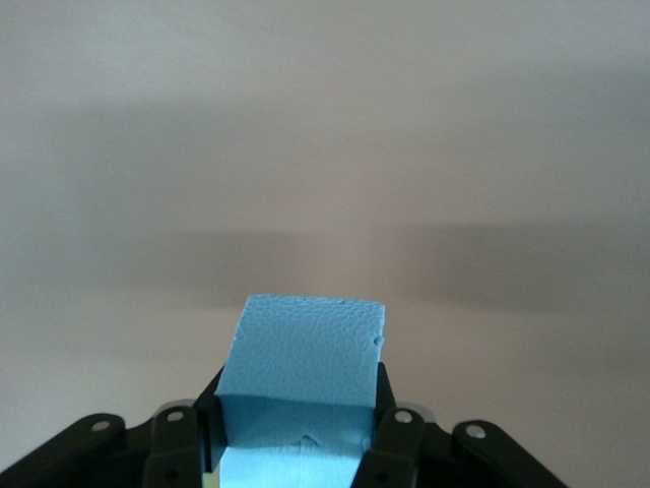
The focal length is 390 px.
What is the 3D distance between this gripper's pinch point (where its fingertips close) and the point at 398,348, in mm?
186

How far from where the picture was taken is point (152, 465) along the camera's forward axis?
0.087 m

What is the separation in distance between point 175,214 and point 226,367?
21.1 cm

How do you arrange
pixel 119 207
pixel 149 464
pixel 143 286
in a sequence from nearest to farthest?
pixel 149 464, pixel 119 207, pixel 143 286

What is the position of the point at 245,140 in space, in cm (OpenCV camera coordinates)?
(-5.9, -7.6, 28.0)

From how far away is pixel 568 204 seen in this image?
266mm

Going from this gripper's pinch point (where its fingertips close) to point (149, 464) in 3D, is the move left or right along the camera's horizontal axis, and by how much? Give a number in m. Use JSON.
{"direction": "left", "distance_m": 0.029}

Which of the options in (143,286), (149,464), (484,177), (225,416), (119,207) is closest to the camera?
(149,464)

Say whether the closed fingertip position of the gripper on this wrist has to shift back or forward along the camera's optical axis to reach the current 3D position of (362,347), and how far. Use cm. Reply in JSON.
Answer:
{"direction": "back", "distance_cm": 2.5}

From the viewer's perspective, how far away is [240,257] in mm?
320

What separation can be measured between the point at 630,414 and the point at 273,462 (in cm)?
34.7

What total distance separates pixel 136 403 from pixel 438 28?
0.436m

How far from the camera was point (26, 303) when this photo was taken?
375mm

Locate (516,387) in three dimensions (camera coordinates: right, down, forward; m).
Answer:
(0.161, 0.120, 0.335)

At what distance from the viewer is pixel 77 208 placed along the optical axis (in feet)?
1.059

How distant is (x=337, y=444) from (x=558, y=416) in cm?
30.7

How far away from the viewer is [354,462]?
0.124 m

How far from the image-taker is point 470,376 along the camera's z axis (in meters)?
0.337

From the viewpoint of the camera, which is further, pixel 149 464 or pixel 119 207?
pixel 119 207

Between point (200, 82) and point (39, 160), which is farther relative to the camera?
point (39, 160)

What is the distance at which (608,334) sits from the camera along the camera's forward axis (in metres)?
0.302

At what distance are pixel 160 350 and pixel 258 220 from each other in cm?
17.5

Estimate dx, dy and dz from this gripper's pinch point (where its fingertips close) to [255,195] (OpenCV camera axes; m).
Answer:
(-0.044, -0.102, 0.132)

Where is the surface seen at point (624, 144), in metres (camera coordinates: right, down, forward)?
(0.187, -0.065, 0.246)

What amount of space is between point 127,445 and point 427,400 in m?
0.299

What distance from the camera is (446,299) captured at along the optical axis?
0.310m

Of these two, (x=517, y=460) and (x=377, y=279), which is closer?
(x=517, y=460)
